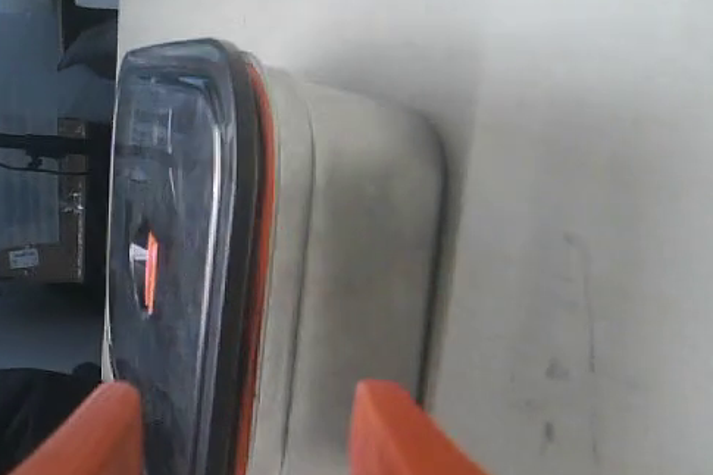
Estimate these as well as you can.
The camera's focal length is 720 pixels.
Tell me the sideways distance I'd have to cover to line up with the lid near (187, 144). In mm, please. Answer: 18 mm left
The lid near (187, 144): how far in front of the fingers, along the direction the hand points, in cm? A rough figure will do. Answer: 11 cm
